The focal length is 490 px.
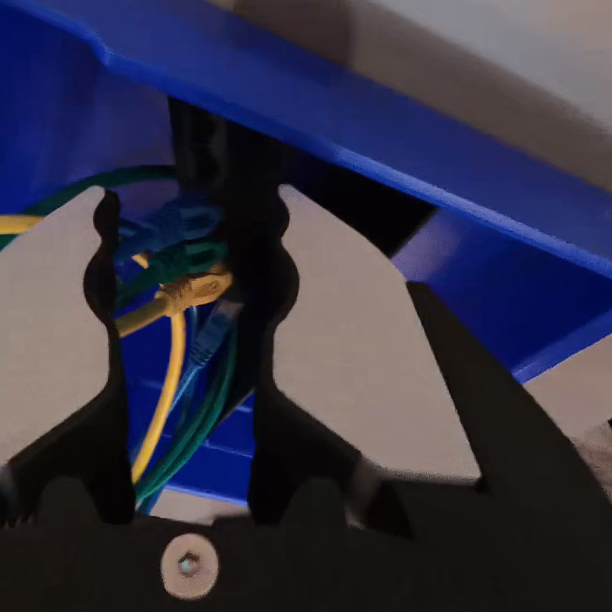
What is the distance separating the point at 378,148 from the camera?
128mm

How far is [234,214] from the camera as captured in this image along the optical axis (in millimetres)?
168

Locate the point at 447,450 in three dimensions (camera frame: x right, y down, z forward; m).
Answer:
(0.017, 0.017, 0.073)

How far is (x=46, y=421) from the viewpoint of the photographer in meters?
0.064

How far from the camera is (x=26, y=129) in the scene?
18.3cm

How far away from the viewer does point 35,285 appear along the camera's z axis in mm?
81

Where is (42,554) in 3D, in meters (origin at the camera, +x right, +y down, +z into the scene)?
(-0.028, 0.025, 0.050)

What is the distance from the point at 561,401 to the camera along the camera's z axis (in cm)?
44.1

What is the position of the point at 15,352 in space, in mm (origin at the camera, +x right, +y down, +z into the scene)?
(-46, 7, 71)

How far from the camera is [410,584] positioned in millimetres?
56

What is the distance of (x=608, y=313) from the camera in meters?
0.266

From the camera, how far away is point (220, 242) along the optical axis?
0.172m
